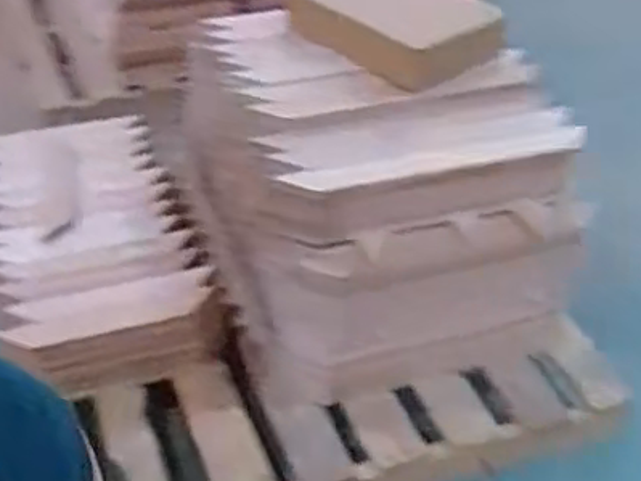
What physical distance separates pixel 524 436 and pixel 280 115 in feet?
2.489

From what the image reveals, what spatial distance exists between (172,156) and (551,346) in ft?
3.125

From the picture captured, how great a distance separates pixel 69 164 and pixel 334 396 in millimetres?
803

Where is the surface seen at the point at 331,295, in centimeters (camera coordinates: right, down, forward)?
(1.9, 9.2, 155.8)

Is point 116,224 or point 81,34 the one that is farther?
point 81,34

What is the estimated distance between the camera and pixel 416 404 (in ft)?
5.844

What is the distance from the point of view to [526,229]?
1.695 m

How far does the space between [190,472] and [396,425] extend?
1.309 ft

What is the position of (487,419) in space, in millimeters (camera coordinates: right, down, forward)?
(341, 365, 1912)

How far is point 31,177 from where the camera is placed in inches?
79.02

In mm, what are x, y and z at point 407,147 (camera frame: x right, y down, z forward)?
(156, -168, 1672)

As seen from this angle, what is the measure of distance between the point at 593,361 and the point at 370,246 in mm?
616

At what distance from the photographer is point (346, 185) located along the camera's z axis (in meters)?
1.555

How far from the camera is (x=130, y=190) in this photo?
2044 mm

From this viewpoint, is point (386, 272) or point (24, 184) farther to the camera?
point (24, 184)

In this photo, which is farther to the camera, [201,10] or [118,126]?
[201,10]

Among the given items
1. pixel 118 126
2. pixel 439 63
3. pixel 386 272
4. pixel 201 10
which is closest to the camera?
pixel 386 272

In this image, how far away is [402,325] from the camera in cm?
170.9

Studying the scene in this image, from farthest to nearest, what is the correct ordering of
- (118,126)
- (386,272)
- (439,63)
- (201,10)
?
(201,10)
(118,126)
(439,63)
(386,272)

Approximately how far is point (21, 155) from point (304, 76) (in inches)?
27.34

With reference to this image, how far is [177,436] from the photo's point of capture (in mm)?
1705

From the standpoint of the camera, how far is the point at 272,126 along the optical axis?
1670 mm

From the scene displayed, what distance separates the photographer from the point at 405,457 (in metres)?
1.763
